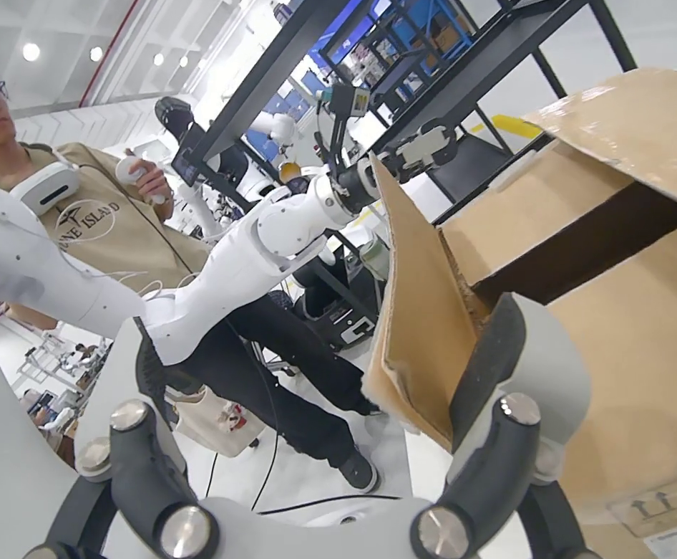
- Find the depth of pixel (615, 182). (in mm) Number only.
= 250
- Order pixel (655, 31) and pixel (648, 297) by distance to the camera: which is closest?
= pixel (648, 297)
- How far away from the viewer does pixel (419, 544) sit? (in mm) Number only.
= 53
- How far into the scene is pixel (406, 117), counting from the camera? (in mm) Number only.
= 894
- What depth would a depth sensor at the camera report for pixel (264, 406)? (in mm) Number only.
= 924
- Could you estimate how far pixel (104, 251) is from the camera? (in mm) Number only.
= 794
